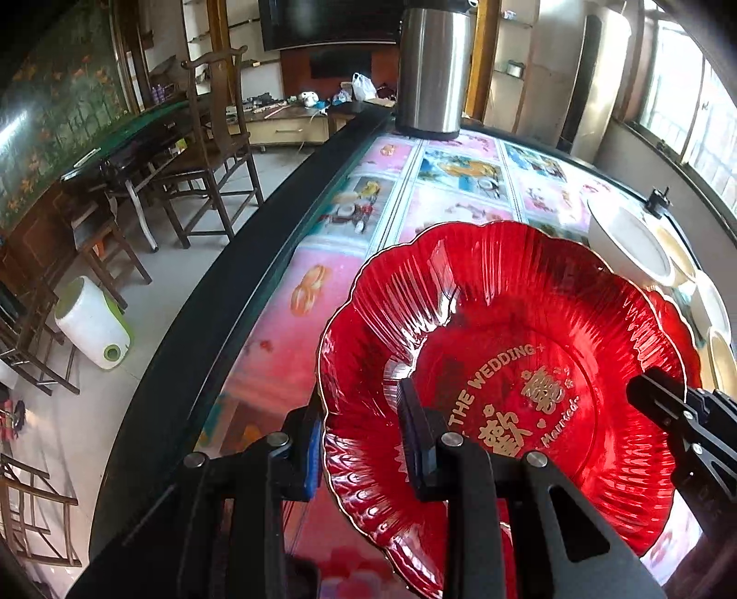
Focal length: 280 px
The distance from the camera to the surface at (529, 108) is 143.5 cm.
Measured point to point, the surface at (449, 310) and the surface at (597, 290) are 10.6 cm apart.
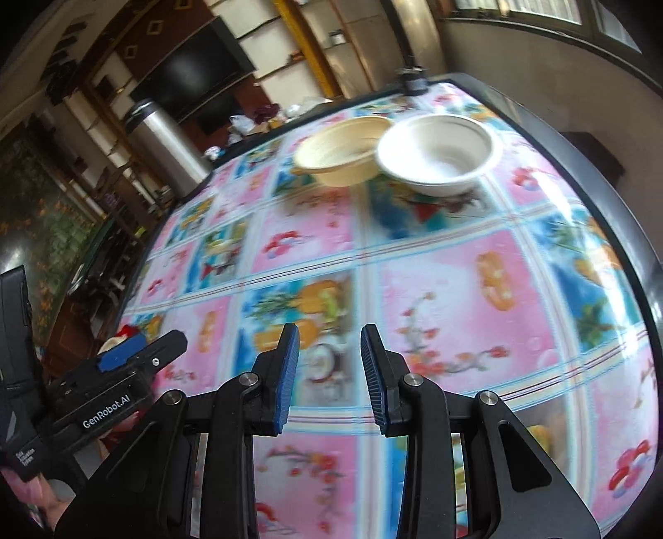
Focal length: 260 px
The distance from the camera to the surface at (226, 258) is 33.3 cm.
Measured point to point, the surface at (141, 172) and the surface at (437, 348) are 330.5 cm apart.
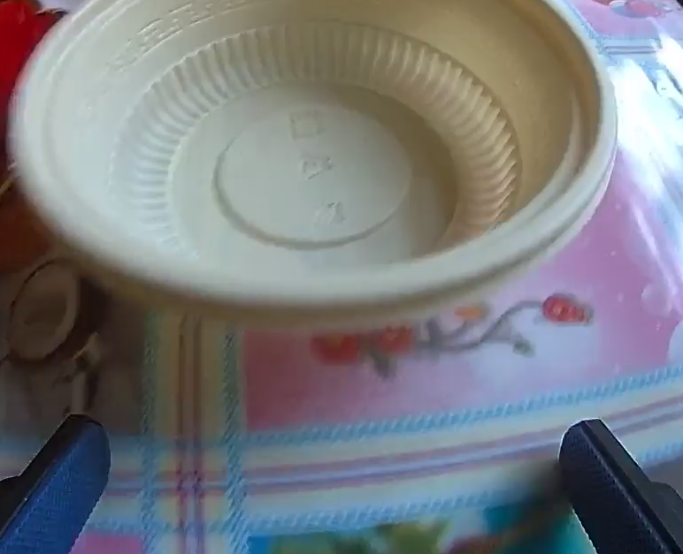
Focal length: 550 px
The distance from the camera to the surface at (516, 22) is 14.6 cm.
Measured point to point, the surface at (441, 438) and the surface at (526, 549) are 3.4 cm apart.
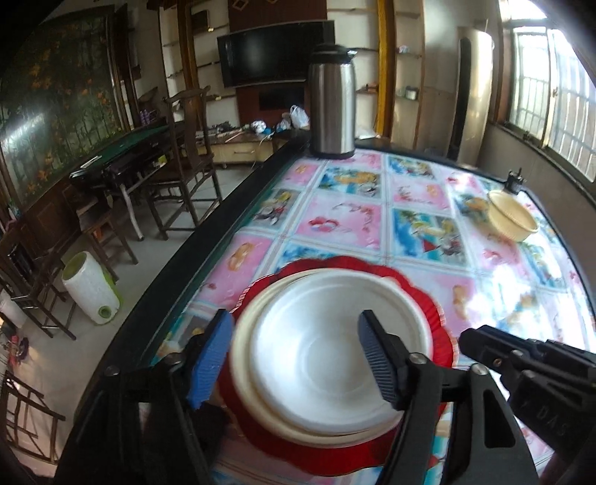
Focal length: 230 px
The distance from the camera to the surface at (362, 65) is 159.2 cm.
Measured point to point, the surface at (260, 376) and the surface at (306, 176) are 41.4 cm apart.
